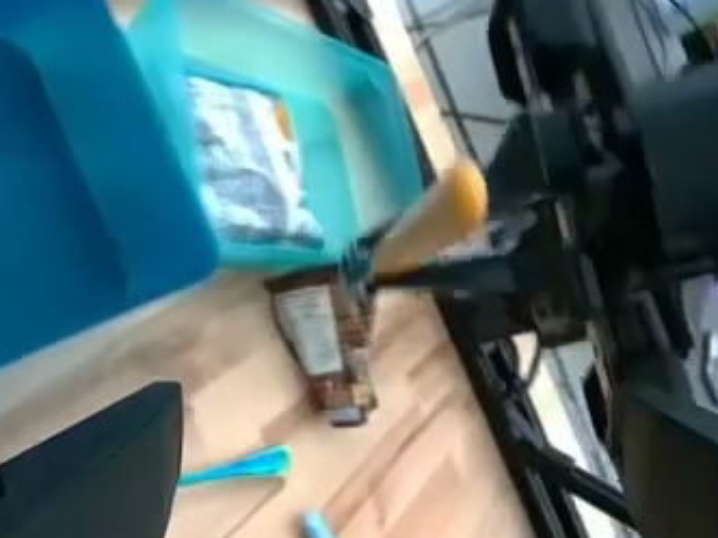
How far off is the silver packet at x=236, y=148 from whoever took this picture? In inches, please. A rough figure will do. ~18 inches
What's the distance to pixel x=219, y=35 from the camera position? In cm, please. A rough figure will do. ~53 centimeters
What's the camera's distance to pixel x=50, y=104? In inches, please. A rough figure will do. ~16 inches
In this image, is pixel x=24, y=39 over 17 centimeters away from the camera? yes
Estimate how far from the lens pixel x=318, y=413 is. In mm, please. ~518 millimeters
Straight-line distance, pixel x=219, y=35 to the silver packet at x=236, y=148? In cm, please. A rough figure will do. ~11 centimeters
